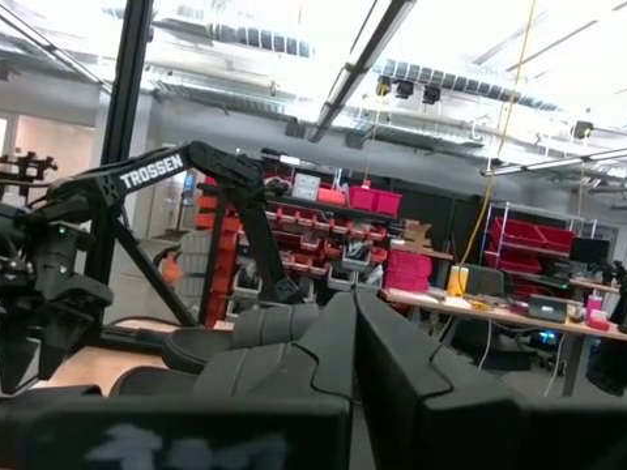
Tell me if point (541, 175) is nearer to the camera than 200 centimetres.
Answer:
No.
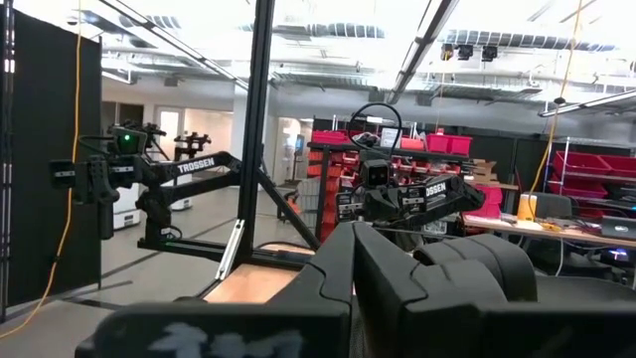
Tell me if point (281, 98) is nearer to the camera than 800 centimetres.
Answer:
Yes.
